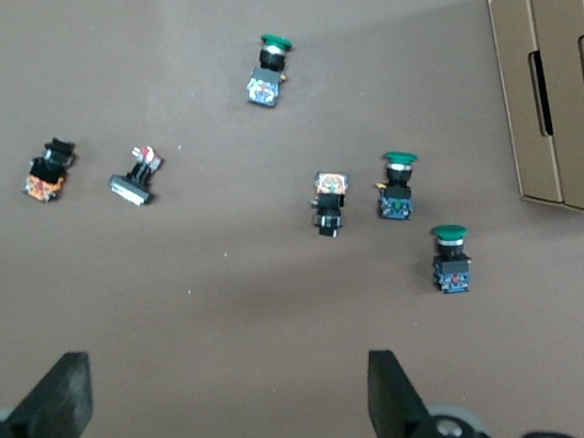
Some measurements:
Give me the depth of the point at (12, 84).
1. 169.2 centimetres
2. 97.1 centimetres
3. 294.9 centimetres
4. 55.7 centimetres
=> 4.
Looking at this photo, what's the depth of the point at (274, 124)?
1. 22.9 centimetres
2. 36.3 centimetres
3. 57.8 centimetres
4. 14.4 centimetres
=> 3.
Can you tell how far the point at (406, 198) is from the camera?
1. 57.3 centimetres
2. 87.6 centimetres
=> 1.
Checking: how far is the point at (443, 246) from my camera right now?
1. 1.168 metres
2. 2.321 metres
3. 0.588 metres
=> 3.
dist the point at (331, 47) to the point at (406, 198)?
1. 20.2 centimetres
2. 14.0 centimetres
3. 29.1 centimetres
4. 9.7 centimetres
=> 1.
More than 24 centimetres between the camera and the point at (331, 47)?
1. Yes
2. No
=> 1.
